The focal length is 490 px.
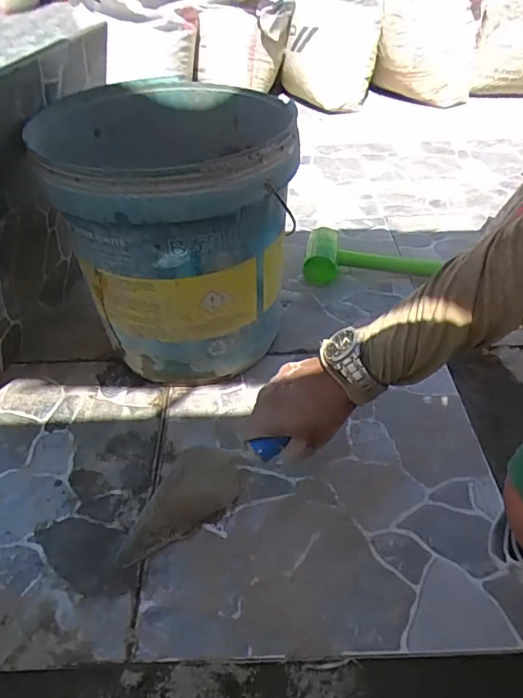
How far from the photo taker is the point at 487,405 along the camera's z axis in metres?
0.68

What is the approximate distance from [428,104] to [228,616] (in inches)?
55.34

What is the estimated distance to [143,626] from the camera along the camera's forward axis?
0.48m

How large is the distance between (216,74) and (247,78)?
0.288 feet

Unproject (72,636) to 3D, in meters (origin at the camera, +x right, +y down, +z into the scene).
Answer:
(-0.181, 0.276, 0.471)

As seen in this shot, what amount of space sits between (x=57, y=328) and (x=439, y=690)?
0.67 metres

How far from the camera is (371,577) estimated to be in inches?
20.08

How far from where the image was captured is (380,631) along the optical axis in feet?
1.54

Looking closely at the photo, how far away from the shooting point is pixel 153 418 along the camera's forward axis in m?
0.66

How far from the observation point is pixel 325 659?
0.46 m

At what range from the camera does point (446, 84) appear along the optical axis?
4.406 feet

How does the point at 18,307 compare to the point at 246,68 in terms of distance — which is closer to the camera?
the point at 18,307

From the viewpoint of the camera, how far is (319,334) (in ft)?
2.55

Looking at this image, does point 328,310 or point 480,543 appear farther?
point 328,310

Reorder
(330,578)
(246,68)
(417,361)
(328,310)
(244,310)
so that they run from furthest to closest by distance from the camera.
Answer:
1. (246,68)
2. (328,310)
3. (244,310)
4. (330,578)
5. (417,361)

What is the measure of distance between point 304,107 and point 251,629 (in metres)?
1.36

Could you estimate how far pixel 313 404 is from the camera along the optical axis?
1.528ft

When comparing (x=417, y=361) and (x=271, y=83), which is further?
(x=271, y=83)

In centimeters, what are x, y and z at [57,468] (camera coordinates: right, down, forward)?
(-25.2, 14.8, 61.0)

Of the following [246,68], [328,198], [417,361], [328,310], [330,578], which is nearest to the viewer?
[417,361]

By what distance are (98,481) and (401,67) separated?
1336 mm

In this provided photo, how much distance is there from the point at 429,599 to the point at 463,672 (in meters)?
0.06

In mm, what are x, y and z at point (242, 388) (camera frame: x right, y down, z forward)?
(-26, 56, 697)
